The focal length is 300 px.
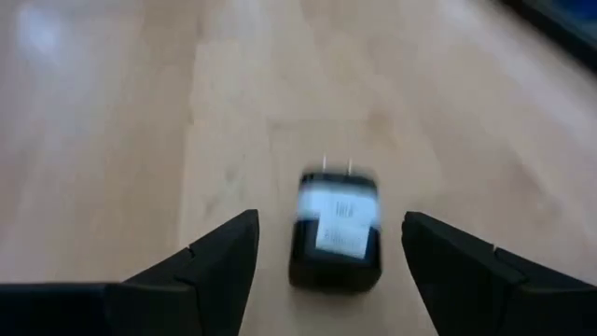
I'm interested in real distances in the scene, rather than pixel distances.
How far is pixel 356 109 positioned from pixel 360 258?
110 millimetres

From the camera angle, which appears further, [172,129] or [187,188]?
[172,129]

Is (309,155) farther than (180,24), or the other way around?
(180,24)

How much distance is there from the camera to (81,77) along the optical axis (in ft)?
0.641

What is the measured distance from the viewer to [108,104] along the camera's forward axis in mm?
180

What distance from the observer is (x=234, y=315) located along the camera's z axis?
80mm

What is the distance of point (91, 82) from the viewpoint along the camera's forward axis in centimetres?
19.3

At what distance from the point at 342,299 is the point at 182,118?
13.1cm

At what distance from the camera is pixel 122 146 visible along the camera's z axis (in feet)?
0.522

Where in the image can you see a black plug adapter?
(337,229)

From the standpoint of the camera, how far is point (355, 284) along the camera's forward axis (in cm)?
10.8

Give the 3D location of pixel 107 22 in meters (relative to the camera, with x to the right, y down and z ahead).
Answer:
(-0.157, -0.120, 0.243)

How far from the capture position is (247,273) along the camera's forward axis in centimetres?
9.1

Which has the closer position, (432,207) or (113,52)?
(432,207)

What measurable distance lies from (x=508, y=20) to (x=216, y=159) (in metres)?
0.294

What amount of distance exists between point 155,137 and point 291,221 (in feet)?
0.297

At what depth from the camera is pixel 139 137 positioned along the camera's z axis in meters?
0.163

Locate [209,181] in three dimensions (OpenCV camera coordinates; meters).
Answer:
(-0.044, 0.006, 0.146)
